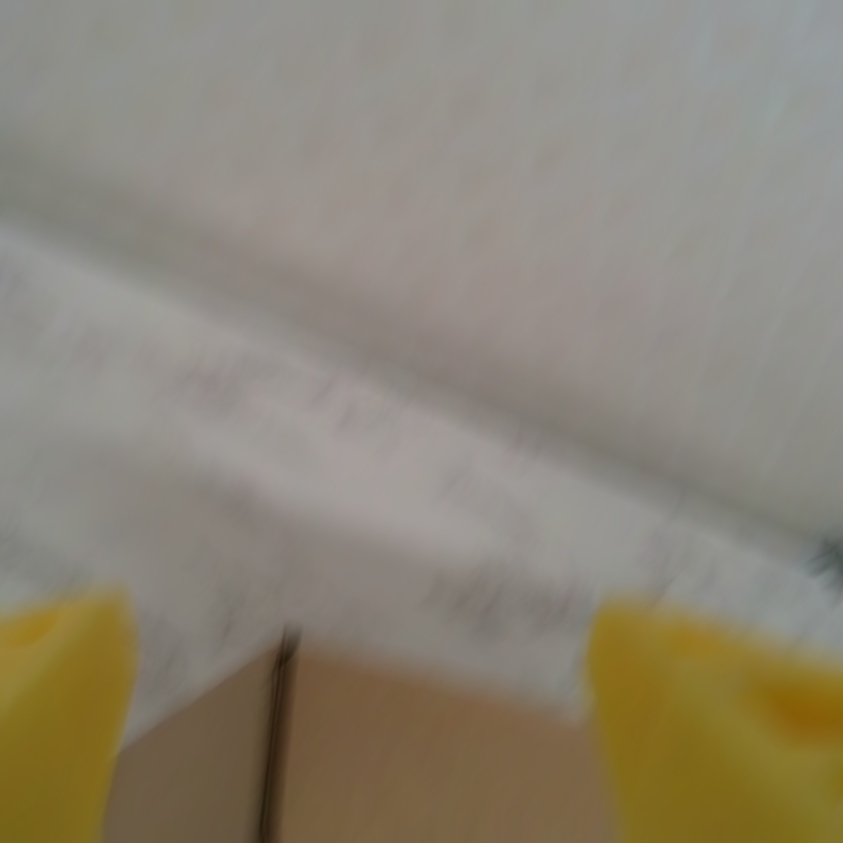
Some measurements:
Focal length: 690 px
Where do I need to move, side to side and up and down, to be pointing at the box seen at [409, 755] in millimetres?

13 right, then 98 down

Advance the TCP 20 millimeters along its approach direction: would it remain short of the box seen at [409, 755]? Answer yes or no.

yes

